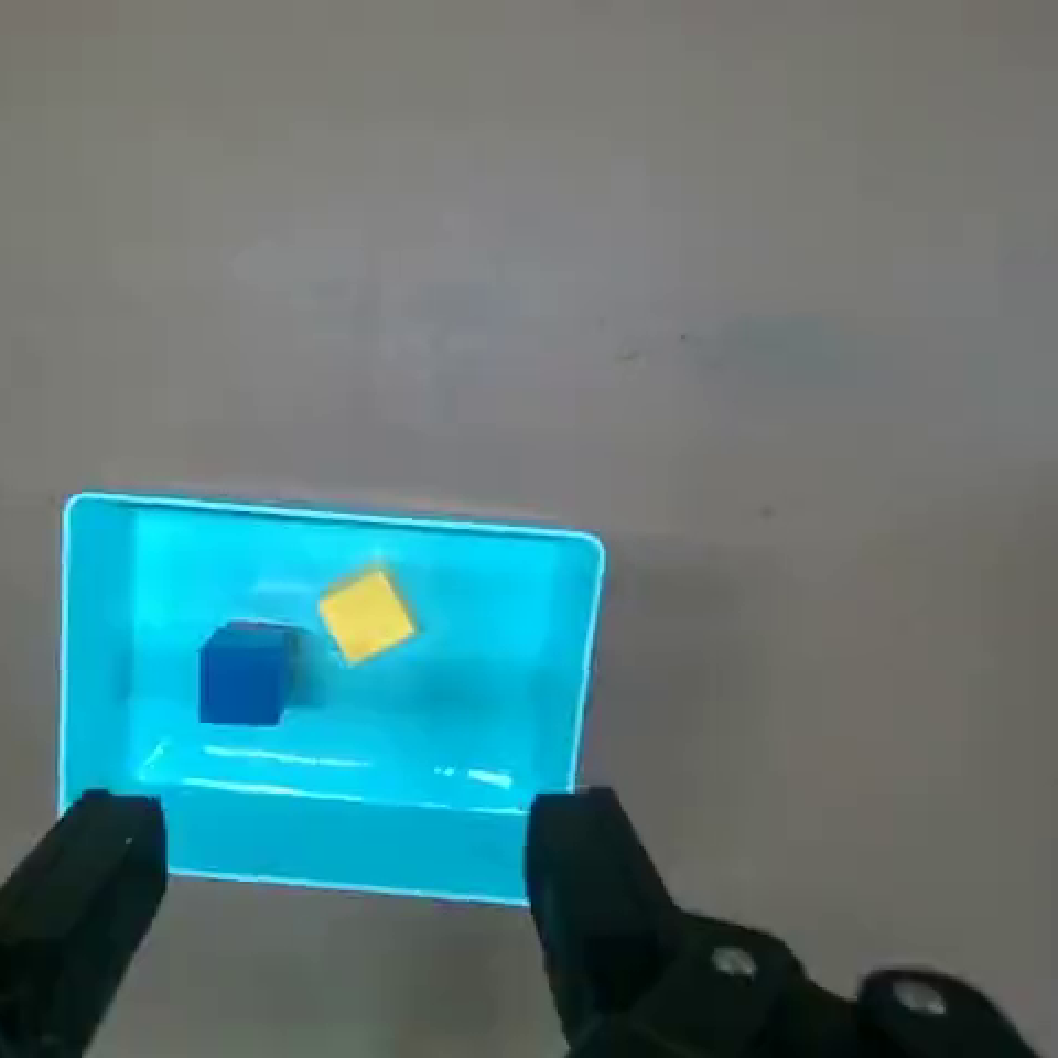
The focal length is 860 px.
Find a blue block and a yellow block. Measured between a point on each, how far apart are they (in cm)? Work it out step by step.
Blue block: at (241, 677), depth ≈ 51.7 cm
Yellow block: at (366, 616), depth ≈ 55.9 cm
Difference in the image plane ≈ 8.1 cm
Depth difference = 55.9 - 51.7 = 4.2 cm
Straight-line distance = √(difference in the image plane² + depth difference²) = √(8.1² + 4.2²) = 9.1 cm
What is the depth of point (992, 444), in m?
0.582
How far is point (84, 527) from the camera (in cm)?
52.5
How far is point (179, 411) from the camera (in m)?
0.590
